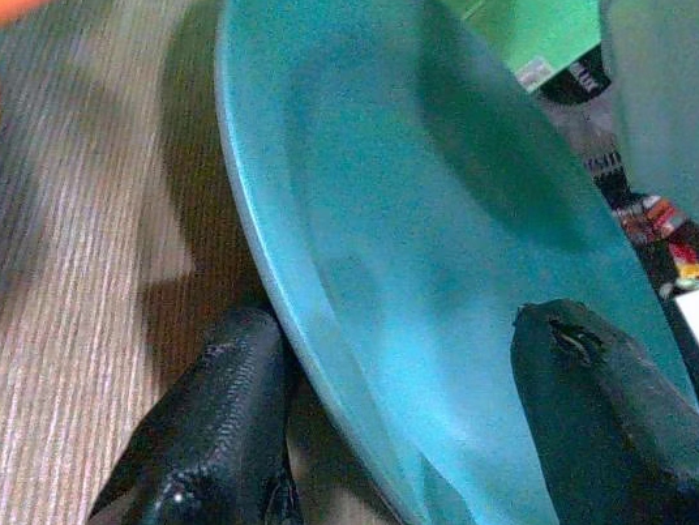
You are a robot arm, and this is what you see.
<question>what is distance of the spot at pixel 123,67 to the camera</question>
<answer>Its depth is about 5.0 in.</answer>
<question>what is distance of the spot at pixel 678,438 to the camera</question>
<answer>Its depth is about 2.4 in.</answer>
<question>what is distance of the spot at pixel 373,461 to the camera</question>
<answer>Its depth is about 2.9 in.</answer>
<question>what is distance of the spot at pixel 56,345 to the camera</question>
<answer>Its depth is about 3.6 in.</answer>
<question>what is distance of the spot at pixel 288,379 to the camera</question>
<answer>Its depth is about 3.3 in.</answer>
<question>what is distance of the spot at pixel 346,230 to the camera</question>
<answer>Its depth is about 5.4 in.</answer>
